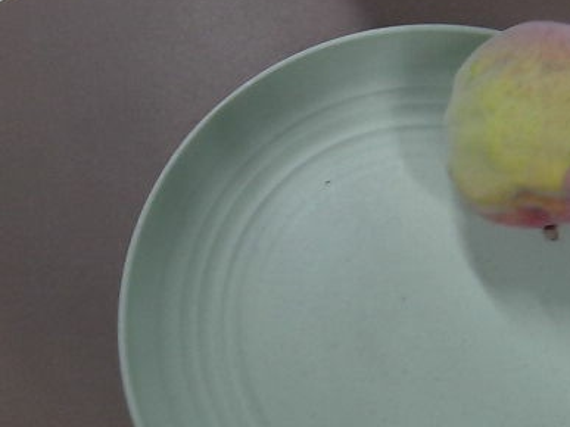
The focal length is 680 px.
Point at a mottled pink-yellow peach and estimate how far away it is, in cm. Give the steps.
Pixel: (567, 125)
Edges: (569, 25), (569, 223)
Apparent size = 223 − 25 = 198 px
True size ≈ 6.2 cm
Depth = focal length × true size / apparent size = 680 × 6.2 / 198 = 21.3 cm
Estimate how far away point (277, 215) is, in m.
0.284
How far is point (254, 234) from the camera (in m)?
0.282
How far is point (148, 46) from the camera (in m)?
0.315
